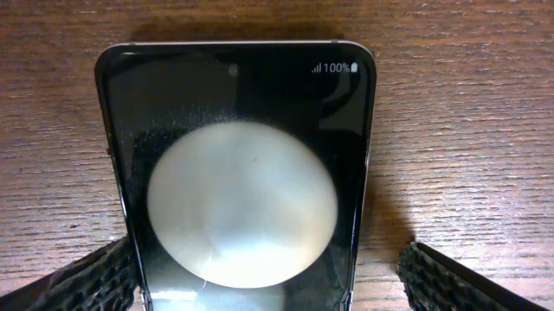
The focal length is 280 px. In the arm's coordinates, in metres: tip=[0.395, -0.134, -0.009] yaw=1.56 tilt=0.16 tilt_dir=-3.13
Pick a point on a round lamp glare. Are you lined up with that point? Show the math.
Round lamp glare: at (241, 203)
Where the gripper would land: (274, 255)
Offset right in the picture ~ -0.009 m
Offset up in the picture ~ 0.025 m
Picture right, in the arm's axes = (cos(yaw), sin(yaw)) = (cos(1.56), sin(1.56)) = (0.011, 1.000)
Picture up, in the arm's axes = (-sin(yaw), cos(yaw)) = (-1.000, 0.011)
Move = offset right * picture right + offset up * picture up = -0.009 * (0.011, 1.000) + 0.025 * (-1.000, 0.011) = (-0.025, -0.009) m
Goal = tip + move = (0.395, -0.134) + (-0.025, -0.009) = (0.370, -0.143) m
Length of the move = sqrt((-0.025)**2 + (-0.009)**2) = 0.027 m
Lined up (within 0.02 m)? 0.027 >= 0.02, so no
